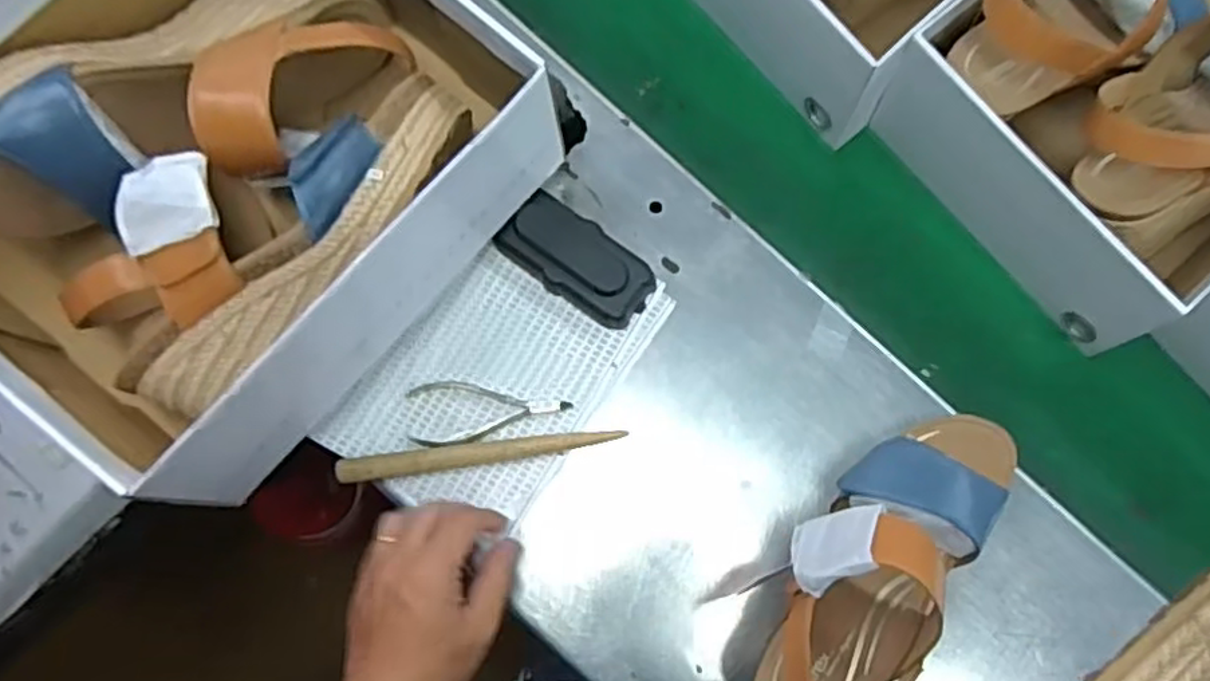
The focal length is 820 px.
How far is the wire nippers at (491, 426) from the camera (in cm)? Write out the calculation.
Edge pixels: (406, 395), (573, 409)
True size ~ 10.8 cm
Size in pixels = sqrt((573 - 406)**2 + (409 - 395)**2) = 168 px
Distance = focal length * true size / size in pixels = 820 * 10.8 / 168 = 52.7 cm
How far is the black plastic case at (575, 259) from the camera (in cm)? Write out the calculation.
Edge pixels: (517, 212), (641, 311)
True size ~ 10.6 cm
Size in pixels = sqrt((641 - 517)**2 + (311 - 212)**2) = 159 px
Distance = focal length * true size / size in pixels = 820 * 10.6 / 159 = 54.7 cm
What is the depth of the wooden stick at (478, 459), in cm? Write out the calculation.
Edge pixels: (334, 473), (627, 431)
True size ~ 18.8 cm
Size in pixels = sqrt((627 - 334)**2 + (473 - 431)**2) = 296 px
Distance = focal length * true size / size in pixels = 820 * 18.8 / 296 = 52.1 cm
